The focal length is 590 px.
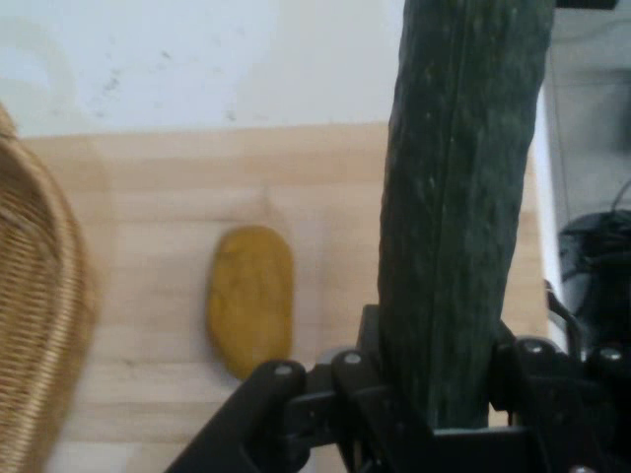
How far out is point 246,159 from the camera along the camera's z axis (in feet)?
1.38

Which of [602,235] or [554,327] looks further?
[602,235]

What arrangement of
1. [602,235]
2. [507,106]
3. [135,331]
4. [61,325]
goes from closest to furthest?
[507,106]
[61,325]
[135,331]
[602,235]

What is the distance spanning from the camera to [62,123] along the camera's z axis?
1.487 ft

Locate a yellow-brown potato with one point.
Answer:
(250, 298)

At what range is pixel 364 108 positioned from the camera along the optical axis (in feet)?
1.41

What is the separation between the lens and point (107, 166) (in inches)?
16.92

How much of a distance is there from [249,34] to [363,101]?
0.346 feet

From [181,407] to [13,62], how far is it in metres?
0.31

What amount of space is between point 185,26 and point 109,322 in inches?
9.26

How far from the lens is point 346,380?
4.94 inches

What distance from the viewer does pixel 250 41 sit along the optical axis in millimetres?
457

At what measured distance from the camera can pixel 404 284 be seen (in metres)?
0.14

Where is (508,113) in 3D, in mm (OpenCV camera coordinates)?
(40, -26, 126)

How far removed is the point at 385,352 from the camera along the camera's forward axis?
5.71 inches

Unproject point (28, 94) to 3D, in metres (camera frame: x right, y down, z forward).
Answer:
(-0.223, -0.110, 0.466)

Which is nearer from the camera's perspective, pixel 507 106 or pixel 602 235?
pixel 507 106

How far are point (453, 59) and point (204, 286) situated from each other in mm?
301

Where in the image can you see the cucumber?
(457, 216)
